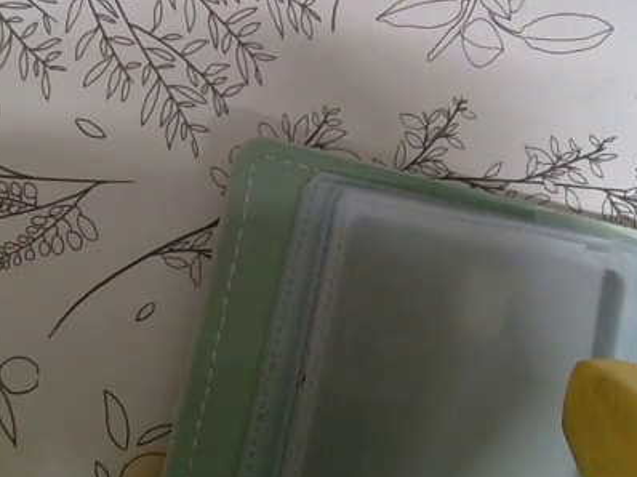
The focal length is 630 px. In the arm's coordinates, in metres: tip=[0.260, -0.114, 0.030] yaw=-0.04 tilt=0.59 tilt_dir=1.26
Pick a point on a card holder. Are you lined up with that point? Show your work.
Card holder: pixel (261, 309)
Where the gripper would land: (249, 377)
Gap right in the picture ~ 0.003 m
Gap up in the picture ~ 0.011 m
Picture right, in the arm's axes = (cos(yaw), sin(yaw)) = (cos(-0.04), sin(-0.04)) = (0.999, -0.040)
Picture up, in the arm's axes = (-sin(yaw), cos(yaw)) = (0.040, 0.999)
Move = gap right * picture right + gap up * picture up = 0.003 * (0.999, -0.040) + 0.011 * (0.040, 0.999) = (0.003, 0.011) m
Target = tip + move = (0.260, -0.114) + (0.003, 0.011) = (0.263, -0.103) m
Distance to move = sqrt(0.003**2 + 0.011**2) = 0.011 m
Lined up (within 0.02 m)? 0.011 < 0.02, so yes
